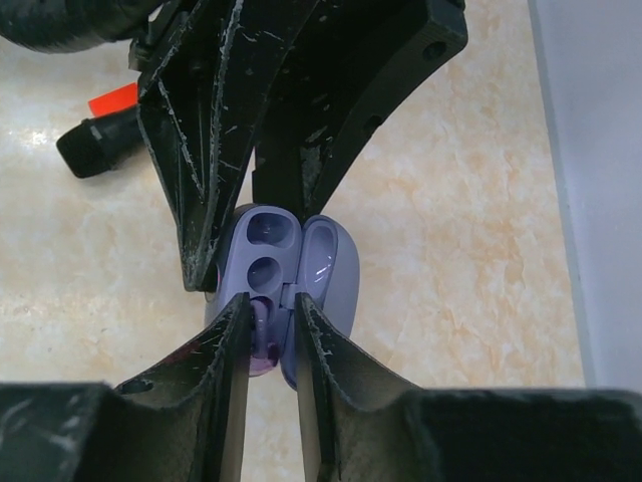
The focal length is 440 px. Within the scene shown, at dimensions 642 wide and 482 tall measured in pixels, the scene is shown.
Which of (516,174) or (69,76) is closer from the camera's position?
(69,76)

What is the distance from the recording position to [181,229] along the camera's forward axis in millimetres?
165

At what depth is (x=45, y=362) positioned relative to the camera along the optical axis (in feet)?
1.15

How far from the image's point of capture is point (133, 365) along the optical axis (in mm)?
372

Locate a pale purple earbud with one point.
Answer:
(263, 339)

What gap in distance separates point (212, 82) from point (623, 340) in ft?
1.83

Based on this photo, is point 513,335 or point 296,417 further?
point 513,335

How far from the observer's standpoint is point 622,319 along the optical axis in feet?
1.71

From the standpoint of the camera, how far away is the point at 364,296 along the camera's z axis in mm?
457

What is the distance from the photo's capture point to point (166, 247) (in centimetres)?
40.1

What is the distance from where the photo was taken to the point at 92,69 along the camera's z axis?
0.41 meters

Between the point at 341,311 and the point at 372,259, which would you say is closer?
the point at 341,311

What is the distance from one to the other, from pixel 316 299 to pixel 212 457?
0.09 m

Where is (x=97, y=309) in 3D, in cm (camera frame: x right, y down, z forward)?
(-20.0, 6.1, 37.1)

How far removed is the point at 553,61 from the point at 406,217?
0.33 meters

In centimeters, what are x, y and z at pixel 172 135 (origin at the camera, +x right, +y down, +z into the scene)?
(-5.8, -4.1, 16.4)

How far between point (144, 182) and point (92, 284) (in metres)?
0.11

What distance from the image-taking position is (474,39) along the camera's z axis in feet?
1.90
